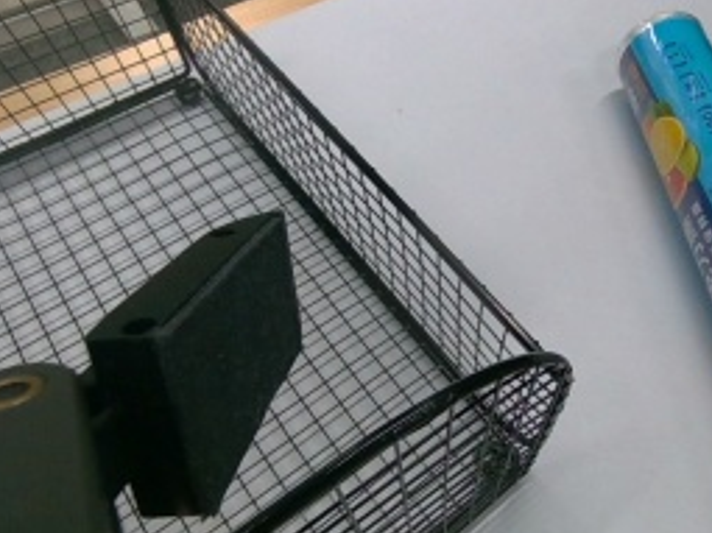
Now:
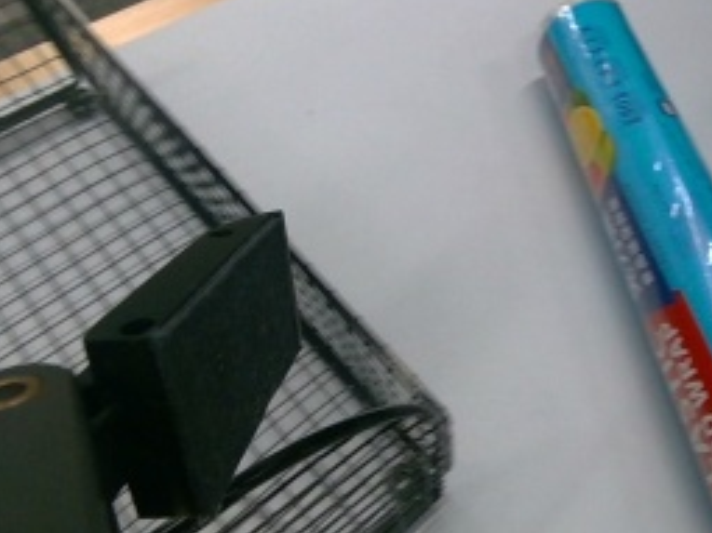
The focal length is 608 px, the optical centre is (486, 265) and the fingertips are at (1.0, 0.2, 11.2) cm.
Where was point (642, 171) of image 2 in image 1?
out of view
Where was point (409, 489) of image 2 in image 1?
[493, 463]
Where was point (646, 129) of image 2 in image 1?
out of view
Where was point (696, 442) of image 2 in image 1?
out of view
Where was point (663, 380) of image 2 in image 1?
out of view
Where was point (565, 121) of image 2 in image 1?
[645, 131]
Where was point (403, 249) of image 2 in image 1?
[485, 242]
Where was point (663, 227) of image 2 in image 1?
out of view
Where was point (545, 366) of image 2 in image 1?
[625, 359]
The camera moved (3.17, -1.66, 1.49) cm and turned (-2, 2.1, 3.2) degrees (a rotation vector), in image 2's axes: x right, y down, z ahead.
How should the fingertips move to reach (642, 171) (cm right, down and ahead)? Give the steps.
Match in image 1: out of view, so can't triangulate
Depth ≈ 29.7 cm
Right of the camera = (x - centre x) × depth / focal length = (642 - 486) × 29.7 / 608 = 7.6 cm
Down from the camera = (y - centre y) × depth / focal length = (171 - 265) × 29.7 / 608 = -4.6 cm
Offset = (right, down, depth) - fingertips = (7.6, -4.6, 29.7) - (1.0, 0.2, 11.2) = (6.6, -4.8, 18.5) cm
Between the fingers? no
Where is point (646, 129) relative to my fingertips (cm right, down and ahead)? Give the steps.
Match in image 1: out of view, so can't triangulate
Depth ≈ 30.6 cm
Right of the camera = (x - centre x) × depth / focal length = (646 - 486) × 30.6 / 608 = 8.1 cm
Down from the camera = (y - centre y) × depth / focal length = (129 - 265) × 30.6 / 608 = -6.8 cm
Offset = (right, down, depth) - fingertips = (8.1, -6.8, 30.6) - (1.0, 0.2, 11.2) = (7.1, -7.0, 19.4) cm
Between the fingers? no
